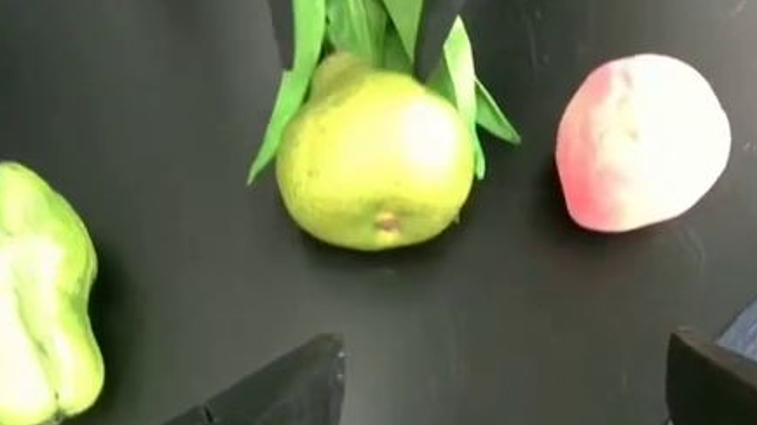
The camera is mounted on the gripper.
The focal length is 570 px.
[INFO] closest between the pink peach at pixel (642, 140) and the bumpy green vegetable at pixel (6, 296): The bumpy green vegetable.
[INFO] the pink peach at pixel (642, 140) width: 7.7 cm.
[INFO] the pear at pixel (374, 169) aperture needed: 7.6 cm.
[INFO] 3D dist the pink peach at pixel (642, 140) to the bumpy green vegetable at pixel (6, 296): 24.0 cm.
